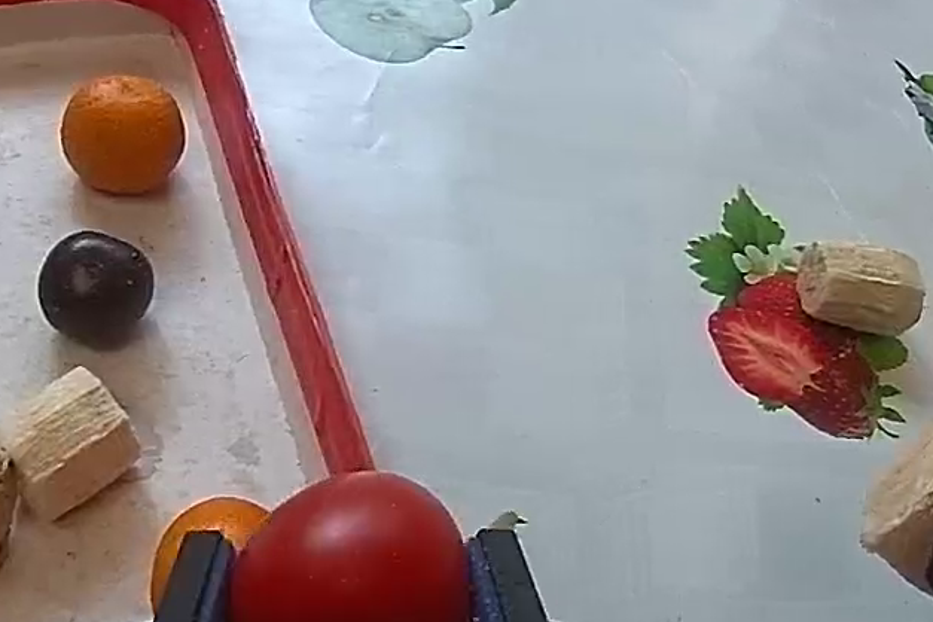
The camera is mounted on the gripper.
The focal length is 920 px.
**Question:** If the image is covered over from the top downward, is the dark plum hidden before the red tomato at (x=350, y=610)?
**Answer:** yes

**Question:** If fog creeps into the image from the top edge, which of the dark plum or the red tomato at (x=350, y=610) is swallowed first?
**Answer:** the dark plum

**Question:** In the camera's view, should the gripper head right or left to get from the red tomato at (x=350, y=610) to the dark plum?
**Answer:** left

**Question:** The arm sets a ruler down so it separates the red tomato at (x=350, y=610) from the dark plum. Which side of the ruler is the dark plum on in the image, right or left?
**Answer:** left

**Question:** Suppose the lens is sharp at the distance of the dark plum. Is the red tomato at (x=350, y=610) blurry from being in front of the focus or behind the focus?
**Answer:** in front of the focus

